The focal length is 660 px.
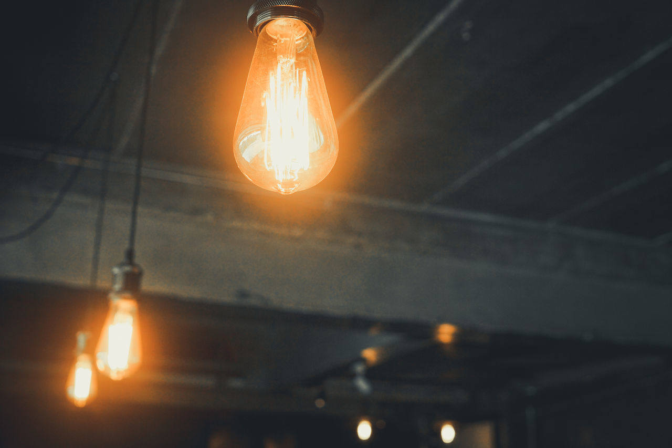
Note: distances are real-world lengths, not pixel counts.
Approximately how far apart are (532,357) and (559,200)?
2.74 metres

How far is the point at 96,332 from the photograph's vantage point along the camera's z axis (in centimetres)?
528

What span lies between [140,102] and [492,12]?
160cm

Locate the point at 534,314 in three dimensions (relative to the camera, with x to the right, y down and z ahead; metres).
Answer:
(1.24, 0.57, 4.17)

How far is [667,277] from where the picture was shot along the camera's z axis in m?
4.59

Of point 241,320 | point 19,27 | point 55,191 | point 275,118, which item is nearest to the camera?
point 275,118

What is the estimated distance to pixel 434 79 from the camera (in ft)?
9.13

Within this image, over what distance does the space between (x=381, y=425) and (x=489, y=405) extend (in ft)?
7.64

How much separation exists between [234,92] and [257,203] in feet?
3.05

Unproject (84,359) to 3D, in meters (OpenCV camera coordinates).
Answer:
(-1.22, 0.66, 3.21)

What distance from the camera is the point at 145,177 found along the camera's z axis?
140 inches

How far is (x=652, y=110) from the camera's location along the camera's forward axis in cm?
305

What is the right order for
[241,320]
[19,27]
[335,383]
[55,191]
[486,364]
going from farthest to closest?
[335,383], [486,364], [241,320], [55,191], [19,27]

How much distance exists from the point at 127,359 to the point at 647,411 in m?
5.51

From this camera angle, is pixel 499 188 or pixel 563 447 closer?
pixel 499 188

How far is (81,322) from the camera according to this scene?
17.9 ft

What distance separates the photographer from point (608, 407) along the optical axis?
6895mm

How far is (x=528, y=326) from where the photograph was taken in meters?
4.12

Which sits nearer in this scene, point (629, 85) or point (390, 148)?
point (629, 85)

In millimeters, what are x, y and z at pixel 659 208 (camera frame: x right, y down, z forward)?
(1978, -93, 4055)

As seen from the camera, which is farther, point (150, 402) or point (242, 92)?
point (150, 402)

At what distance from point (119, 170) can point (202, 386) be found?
16.5 ft

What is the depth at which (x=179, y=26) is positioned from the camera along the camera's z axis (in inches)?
98.7
